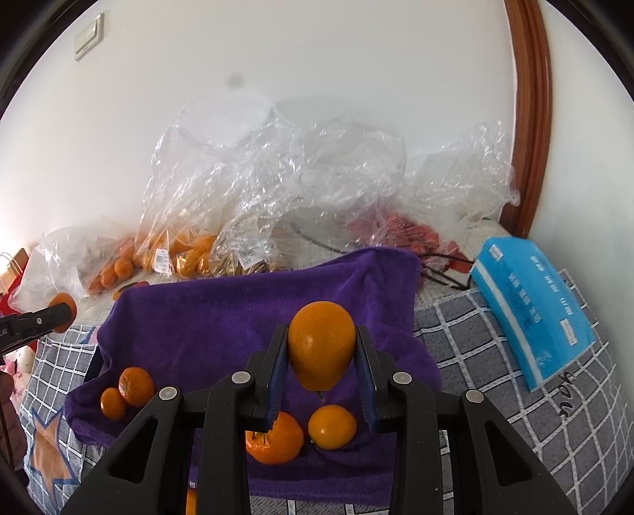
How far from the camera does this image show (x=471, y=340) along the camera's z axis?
196mm

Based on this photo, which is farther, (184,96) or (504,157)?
(184,96)

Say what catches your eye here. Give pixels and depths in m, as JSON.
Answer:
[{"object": "green stem", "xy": [267, 437], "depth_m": 0.130}, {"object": "white wall", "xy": [317, 60], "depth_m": 0.250}, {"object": "grey checked cloth", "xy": [495, 357], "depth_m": 0.172}, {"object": "small smooth yellow-orange fruit", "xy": [332, 427], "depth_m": 0.141}]

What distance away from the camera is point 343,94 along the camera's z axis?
0.286 metres

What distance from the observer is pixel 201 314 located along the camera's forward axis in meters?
0.261

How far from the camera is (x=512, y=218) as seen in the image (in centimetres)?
38.7

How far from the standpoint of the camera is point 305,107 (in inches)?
11.72

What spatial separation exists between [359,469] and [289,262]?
0.228m

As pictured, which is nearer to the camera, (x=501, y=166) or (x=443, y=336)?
(x=443, y=336)

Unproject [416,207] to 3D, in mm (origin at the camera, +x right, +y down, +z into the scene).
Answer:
(132, -87, 313)

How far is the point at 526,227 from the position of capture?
1.198ft

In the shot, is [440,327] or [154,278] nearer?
[440,327]

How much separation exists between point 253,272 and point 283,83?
0.272 metres

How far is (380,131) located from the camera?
16.2 cm

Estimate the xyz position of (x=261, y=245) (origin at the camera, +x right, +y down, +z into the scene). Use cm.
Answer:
(-7.0, -2.9, 28.3)

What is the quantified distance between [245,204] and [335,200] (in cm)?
11.7

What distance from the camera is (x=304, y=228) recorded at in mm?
271

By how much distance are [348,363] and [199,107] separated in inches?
15.45
